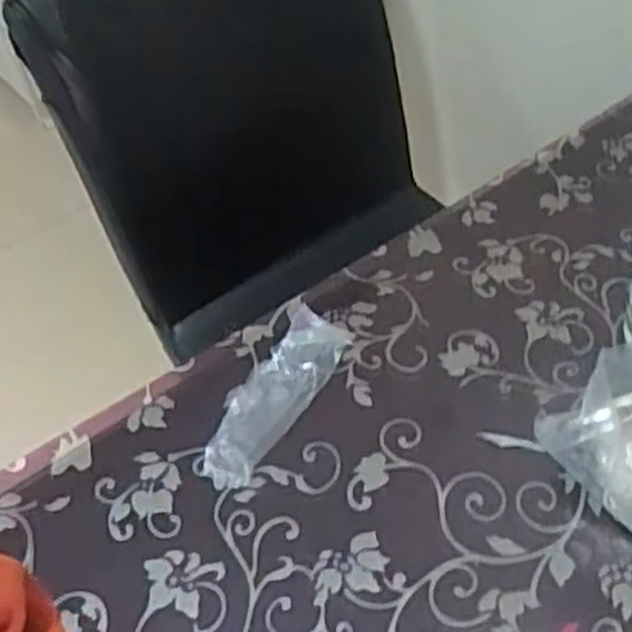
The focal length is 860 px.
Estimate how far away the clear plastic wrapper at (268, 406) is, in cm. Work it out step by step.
Endpoints: (329, 321), (210, 480)
Real size ≈ 14.6 cm
Size in pixels = sqrt((329 - 210)^2 + (480 - 321)^2) = 199 px
Depth = focal length * real size / size in pixels = 860 * 14.6 / 199 = 63.1 cm
